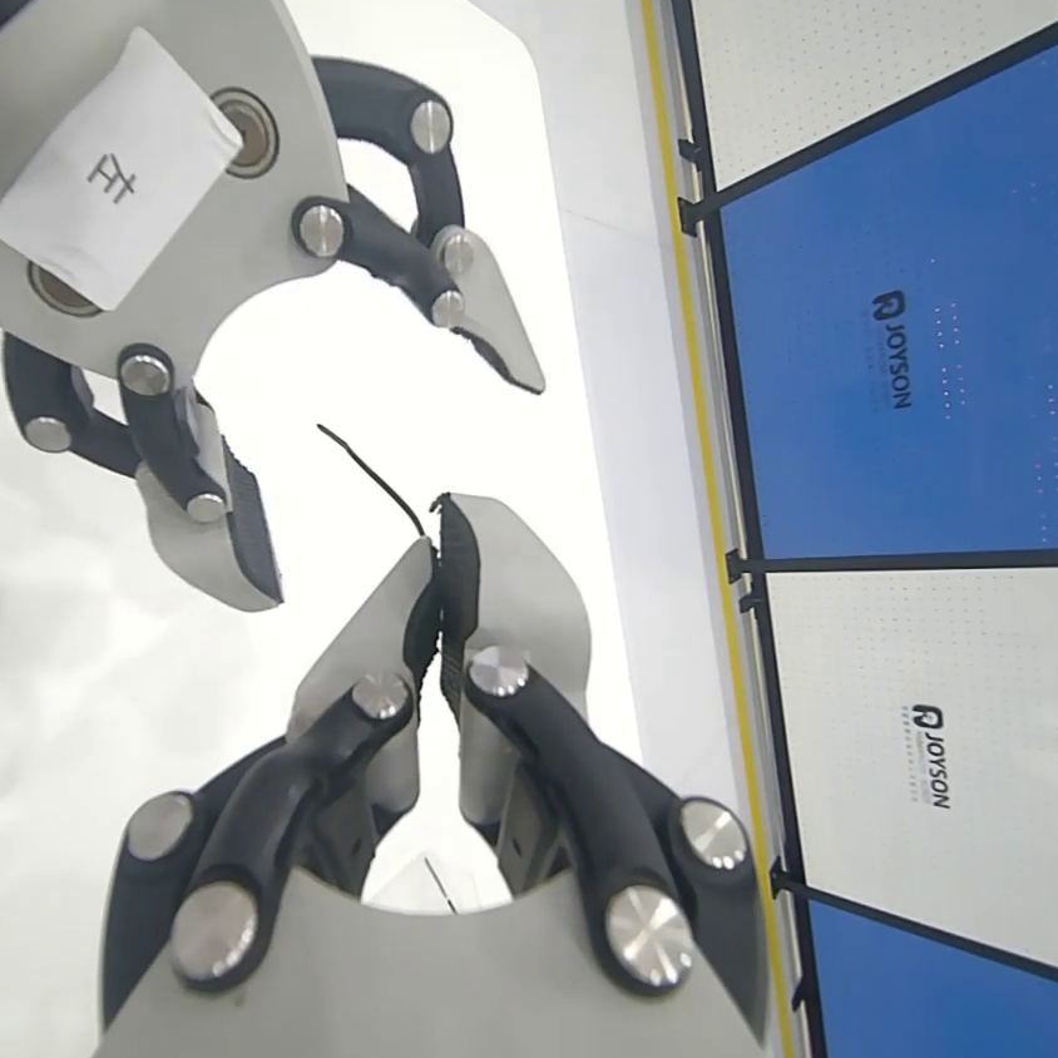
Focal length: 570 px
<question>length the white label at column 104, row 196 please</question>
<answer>39 millimeters</answer>
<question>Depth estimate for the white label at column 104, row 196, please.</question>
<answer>90 millimeters</answer>
